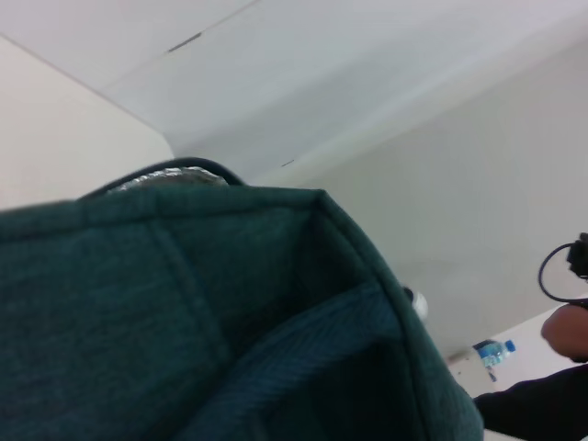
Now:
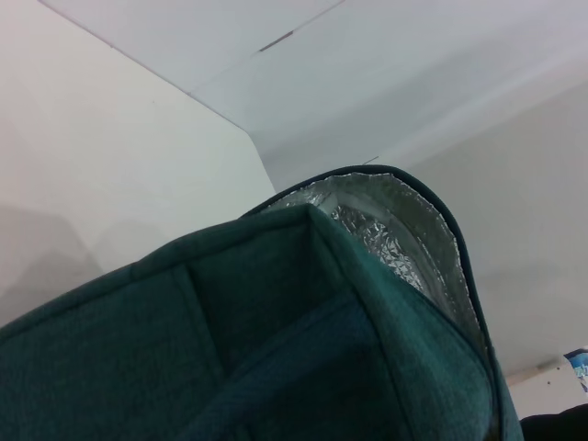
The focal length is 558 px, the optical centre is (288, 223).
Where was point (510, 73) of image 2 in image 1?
[415, 80]
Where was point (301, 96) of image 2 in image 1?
[215, 97]
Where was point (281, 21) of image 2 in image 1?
[188, 22]
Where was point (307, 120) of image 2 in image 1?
[222, 121]
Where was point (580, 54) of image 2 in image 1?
[479, 64]
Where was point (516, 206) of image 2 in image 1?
[427, 207]
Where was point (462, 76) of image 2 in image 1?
[370, 83]
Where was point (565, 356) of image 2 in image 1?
[474, 346]
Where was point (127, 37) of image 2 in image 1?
[30, 32]
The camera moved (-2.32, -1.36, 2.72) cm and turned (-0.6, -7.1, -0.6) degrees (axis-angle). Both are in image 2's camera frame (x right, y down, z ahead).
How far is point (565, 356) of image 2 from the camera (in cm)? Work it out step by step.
Match in image 1: (474, 346)
Lens distortion: small
Without the rotation = (474, 346) rotated by (0.6, 7.1, 0.6) degrees = (553, 348)
Parallax in x = 553 - 565 = -12 px
Pixels from centre = 553 - 288 = 265 px
Depth = (focal length × move right - pixels from centre × move ahead) / parallax = (558 × (-2.32) - 265 × 2.72) / (-12) = (-1294.56 - 720.8) / (-12) = -2015.36 / (-12) = 167.9 cm
